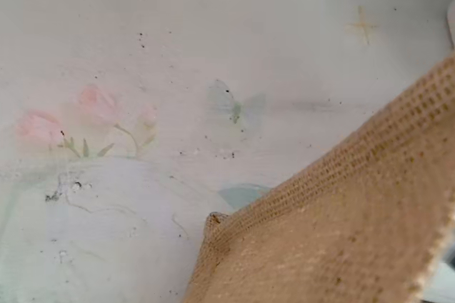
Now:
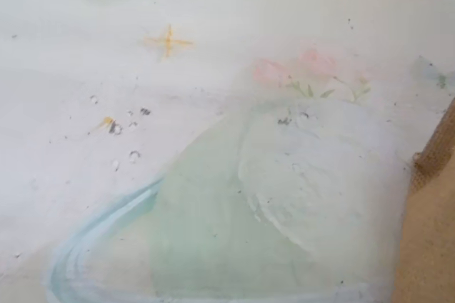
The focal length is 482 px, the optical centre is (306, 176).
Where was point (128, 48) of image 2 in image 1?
out of view
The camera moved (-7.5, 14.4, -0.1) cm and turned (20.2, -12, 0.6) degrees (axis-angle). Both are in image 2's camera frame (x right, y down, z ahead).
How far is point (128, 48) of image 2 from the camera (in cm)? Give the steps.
Same point in image 1: out of view, so can't triangulate
Depth ≈ 29.6 cm
